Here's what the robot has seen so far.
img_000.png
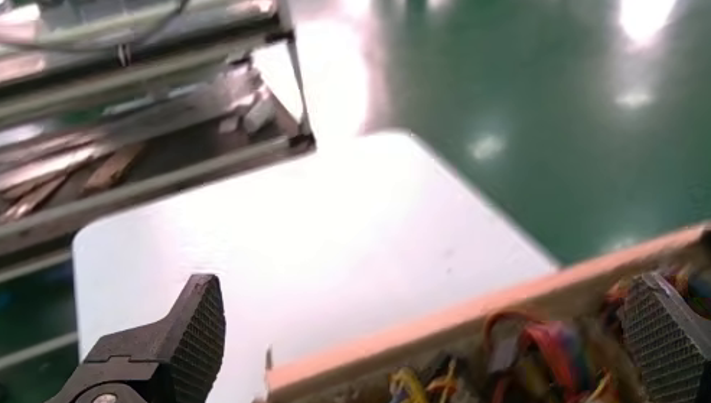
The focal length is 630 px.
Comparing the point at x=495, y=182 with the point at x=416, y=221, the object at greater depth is the point at x=495, y=182.
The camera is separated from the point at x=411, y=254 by 85 cm.
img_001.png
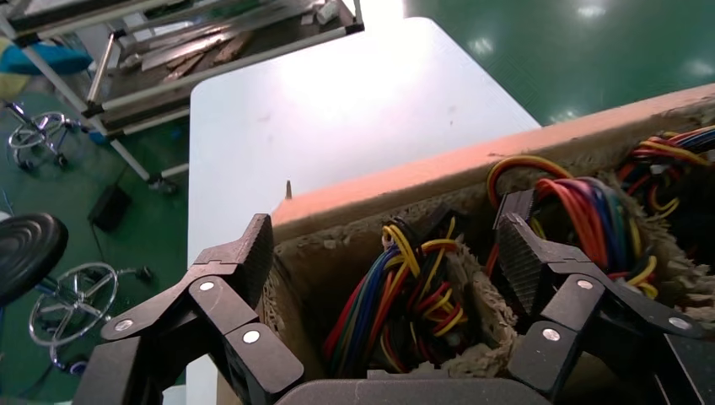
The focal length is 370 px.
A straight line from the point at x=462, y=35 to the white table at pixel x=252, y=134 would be 175 cm long.
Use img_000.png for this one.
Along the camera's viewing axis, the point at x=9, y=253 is 151 cm out.
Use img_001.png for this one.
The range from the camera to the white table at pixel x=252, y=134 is 70 cm.
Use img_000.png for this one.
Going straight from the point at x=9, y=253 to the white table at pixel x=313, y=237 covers 97 cm.
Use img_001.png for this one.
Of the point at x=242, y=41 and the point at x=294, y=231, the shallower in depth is the point at x=294, y=231.
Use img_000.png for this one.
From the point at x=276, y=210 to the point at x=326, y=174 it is 11 cm.
